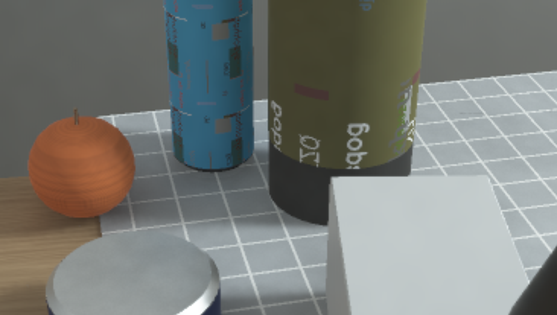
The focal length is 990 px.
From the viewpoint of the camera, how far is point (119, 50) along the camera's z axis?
98.9 cm

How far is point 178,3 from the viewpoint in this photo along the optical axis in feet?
1.907

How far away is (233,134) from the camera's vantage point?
0.624m

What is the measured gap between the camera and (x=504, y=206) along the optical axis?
0.606 metres

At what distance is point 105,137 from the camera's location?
57.0 centimetres

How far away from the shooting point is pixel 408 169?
596 mm

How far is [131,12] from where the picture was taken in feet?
3.188
